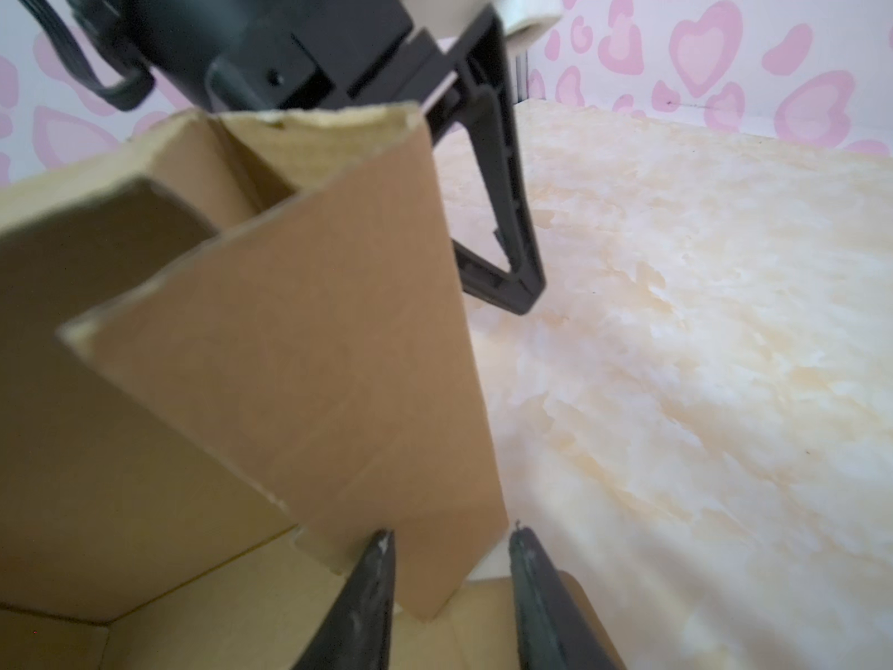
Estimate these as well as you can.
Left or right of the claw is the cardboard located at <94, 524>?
Left.
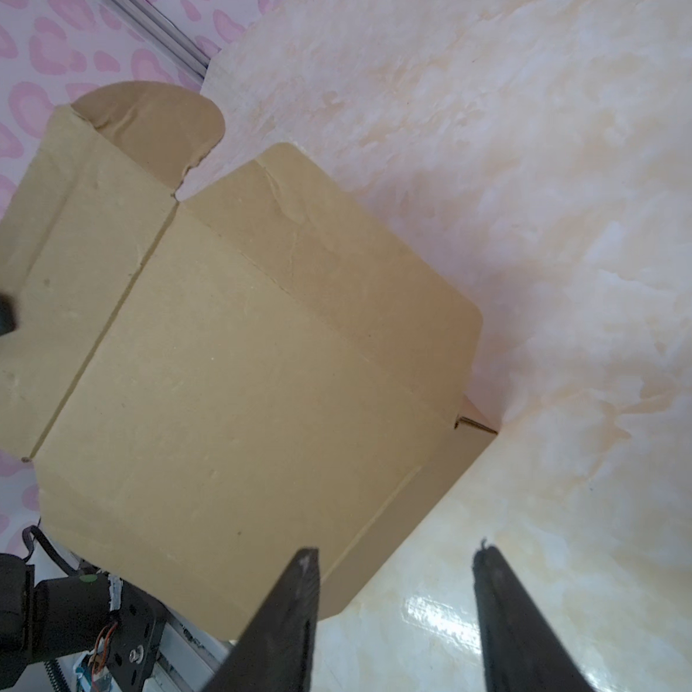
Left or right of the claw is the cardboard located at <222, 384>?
Left.
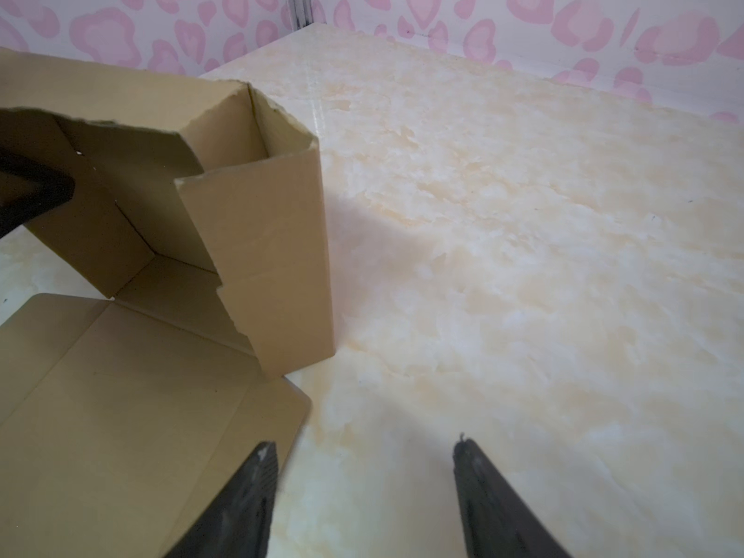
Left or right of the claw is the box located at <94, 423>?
Left.
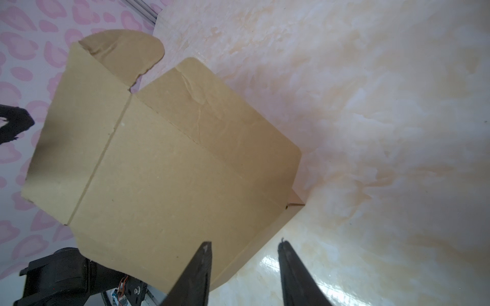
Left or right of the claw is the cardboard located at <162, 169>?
Left.
